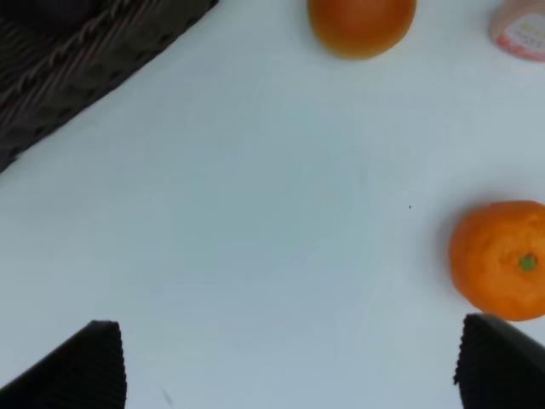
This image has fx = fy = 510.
(1) What translation, sideways and vertical only, points the jaws at the deep dark brown basket at [54, 77], in mm?
Solution: 107 millimeters to the left, 37 millimeters up
(2) Approach-axis distance from fingertips to the deep dark brown basket at [54, 77], please. Report lengths in mm.
Solution: 147 millimeters
(3) Distance from the end of the fingers to the small pink white-capped bottle at [517, 31], please. Report lengths in mm.
Solution: 257 millimeters
